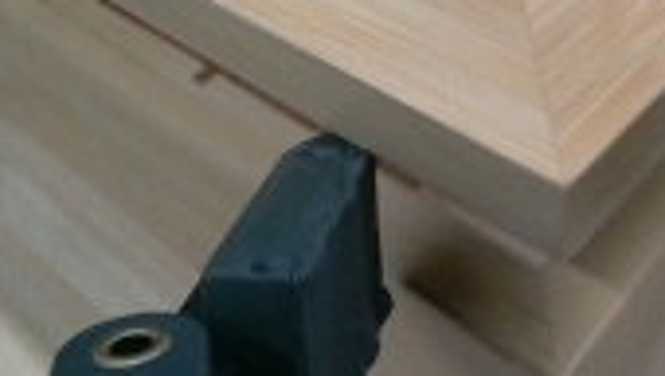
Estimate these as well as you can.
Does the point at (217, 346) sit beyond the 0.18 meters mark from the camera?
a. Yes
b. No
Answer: b. No
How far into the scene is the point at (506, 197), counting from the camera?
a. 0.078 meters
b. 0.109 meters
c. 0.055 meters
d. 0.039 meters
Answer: a. 0.078 meters
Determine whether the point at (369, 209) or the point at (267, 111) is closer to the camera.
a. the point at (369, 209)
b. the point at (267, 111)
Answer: a. the point at (369, 209)
